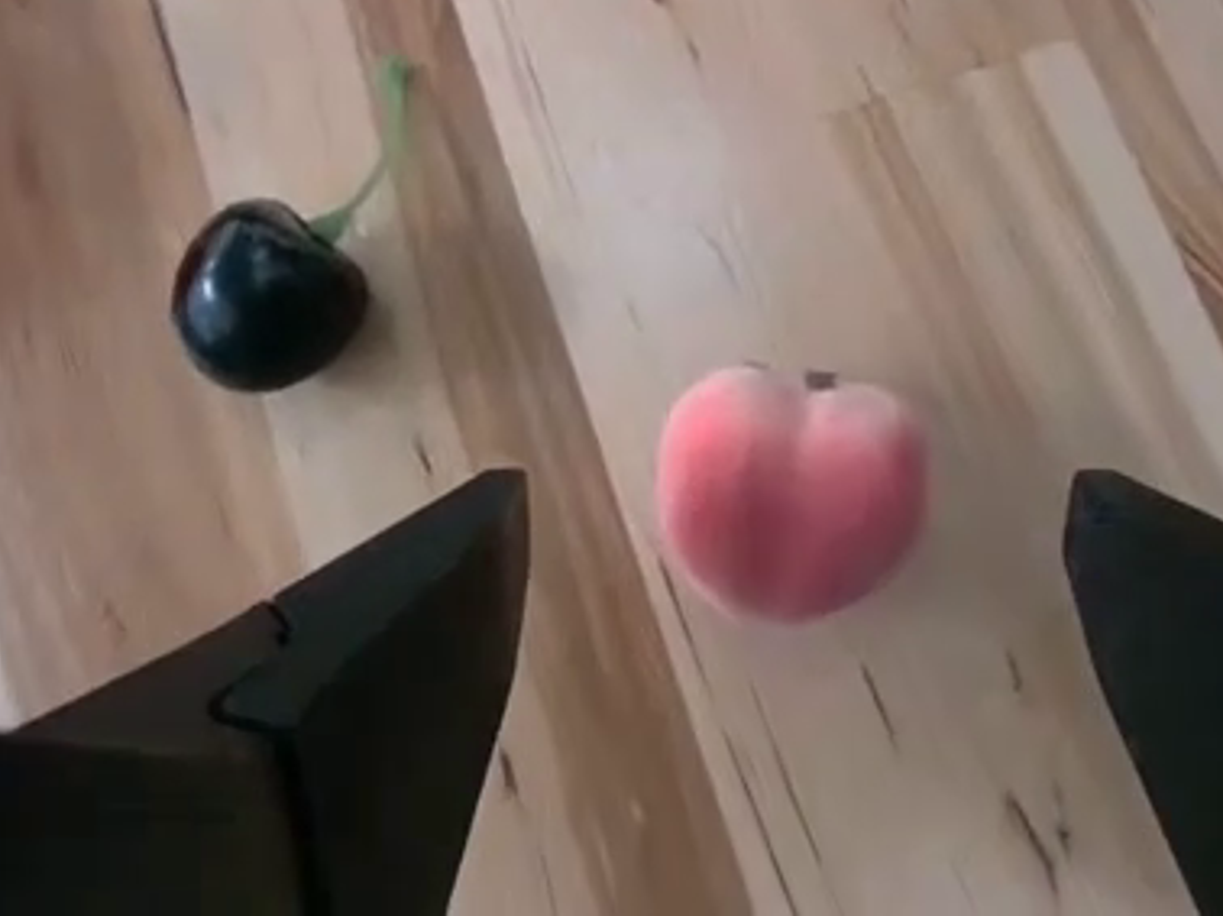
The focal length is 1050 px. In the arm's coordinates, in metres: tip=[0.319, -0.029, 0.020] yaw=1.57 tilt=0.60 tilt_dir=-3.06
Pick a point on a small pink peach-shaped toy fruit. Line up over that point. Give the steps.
Small pink peach-shaped toy fruit: pixel (794, 451)
Going straight down, the gripper lands at: (818, 531)
Gap right in the picture ≈ -0.003 m
Gap up in the picture ≈ 0.010 m
Picture right, in the arm's axes = (cos(yaw), sin(yaw)) = (cos(1.57), sin(1.57)) = (0.001, 1.000)
Picture up, in the arm's axes = (-sin(yaw), cos(yaw)) = (-1.000, 0.001)
Move = gap right * picture right + gap up * picture up = -0.003 * (0.001, 1.000) + 0.010 * (-1.000, 0.001) = (-0.010, -0.003) m
Goal = tip + move = (0.319, -0.029) + (-0.010, -0.003) = (0.309, -0.032) m
Distance to move = sqrt((-0.010)^2 + (-0.003)^2) = 0.010 m
Already lined up (within 0.02 m)? 0.010 < 0.02, so yes
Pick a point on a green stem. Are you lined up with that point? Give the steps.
Green stem: pixel (399, 134)
Going straight down, the gripper lands at: (818, 531)
Gap right in the picture ≈ -0.061 m
Gap up in the picture ≈ 0.061 m
Picture right, in the arm's axes = (cos(yaw), sin(yaw)) = (cos(1.57), sin(1.57)) = (0.001, 1.000)
Picture up, in the arm's axes = (-sin(yaw), cos(yaw)) = (-1.000, 0.001)
Move = gap right * picture right + gap up * picture up = -0.061 * (0.001, 1.000) + 0.061 * (-1.000, 0.001) = (-0.061, -0.061) m
Goal = tip + move = (0.319, -0.029) + (-0.061, -0.061) = (0.258, -0.090) m
Distance to move = sqrt((-0.061)^2 + (-0.061)^2) = 0.086 m
Lined up (within 0.02 m)? 0.086 >= 0.02, so no
